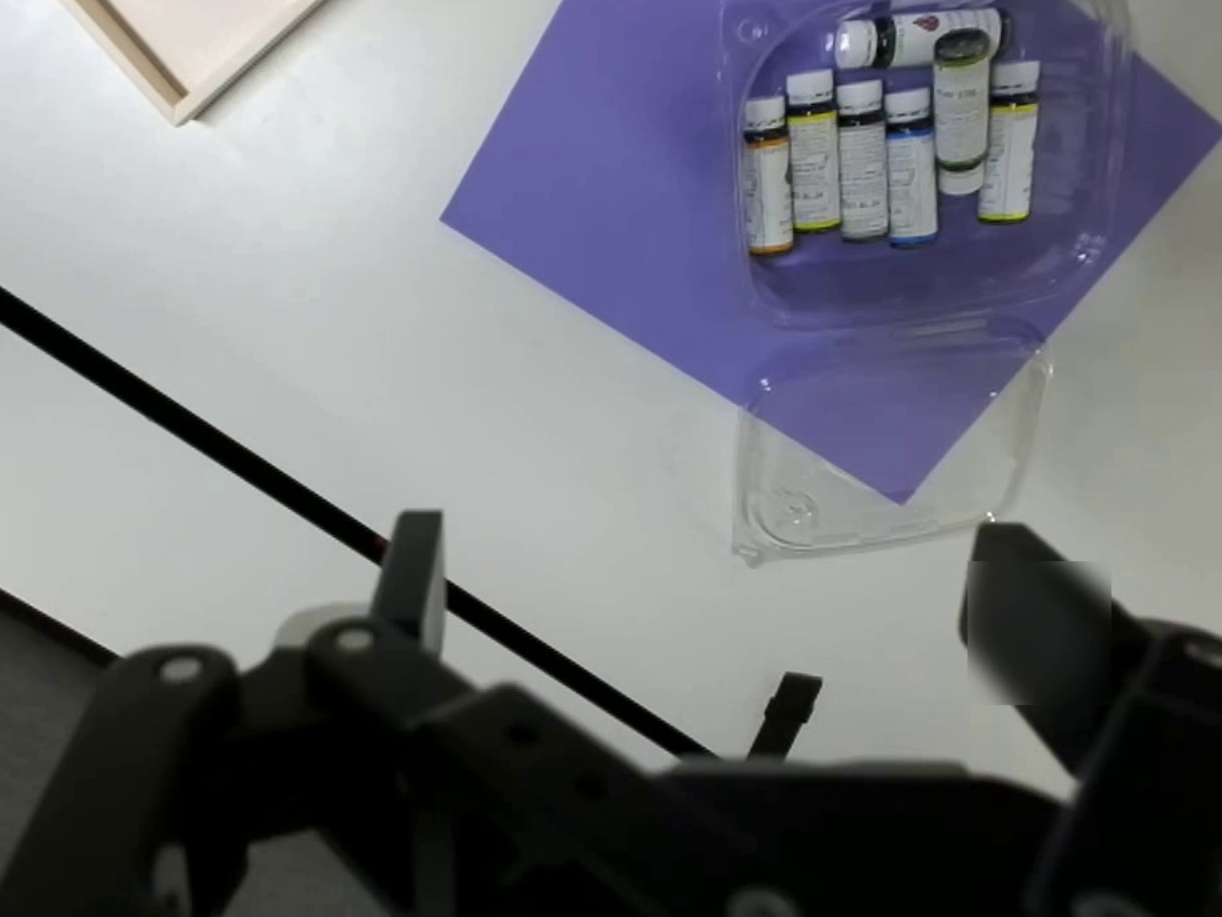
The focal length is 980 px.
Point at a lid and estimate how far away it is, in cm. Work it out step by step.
Pixel: (874, 399)
Edges: (739, 454), (1035, 425)
Apparent size = √((1035 − 739)² + (454 − 425)²) = 297 px
Actual size ≈ 17.4 cm
Depth = focal length × actual size / apparent size = 980 × 17.4 / 297 = 57.4 cm
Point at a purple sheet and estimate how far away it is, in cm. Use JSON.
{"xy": [596, 188], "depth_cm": 51.4}
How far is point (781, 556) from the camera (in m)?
0.608
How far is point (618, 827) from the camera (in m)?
0.079
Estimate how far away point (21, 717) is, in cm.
58.8
